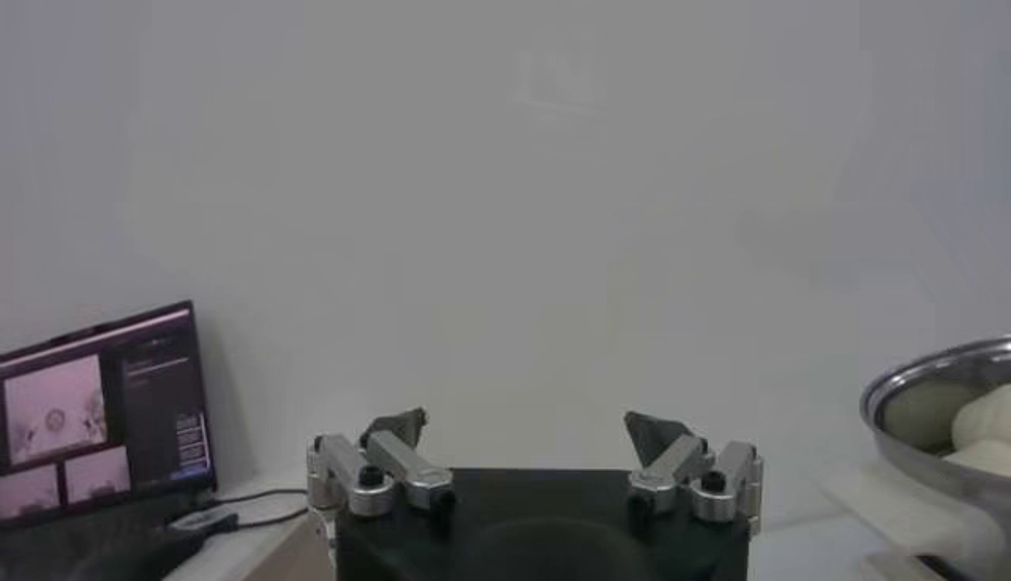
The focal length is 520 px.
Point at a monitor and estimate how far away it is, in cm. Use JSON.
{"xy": [103, 406], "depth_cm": 66.5}
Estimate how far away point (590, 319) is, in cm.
63.4
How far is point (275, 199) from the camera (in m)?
0.673
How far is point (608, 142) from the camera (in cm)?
62.7
